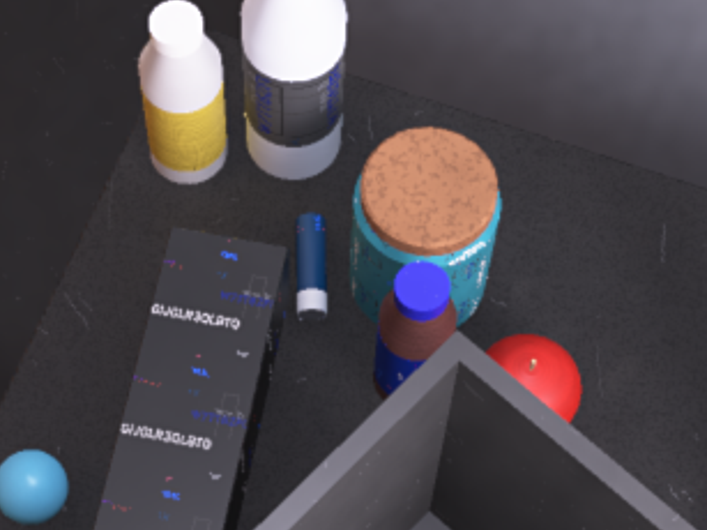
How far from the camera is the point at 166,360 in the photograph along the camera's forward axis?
1.054 meters

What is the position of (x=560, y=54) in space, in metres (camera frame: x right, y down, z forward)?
(0.160, -0.163, 1.481)

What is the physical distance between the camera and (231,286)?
107.6cm

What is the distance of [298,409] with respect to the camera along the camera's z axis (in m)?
1.118

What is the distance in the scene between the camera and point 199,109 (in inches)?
43.73

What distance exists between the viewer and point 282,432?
3.647 feet

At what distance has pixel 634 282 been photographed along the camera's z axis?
1.163m

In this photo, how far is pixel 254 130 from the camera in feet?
3.796

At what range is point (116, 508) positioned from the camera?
101.3 cm
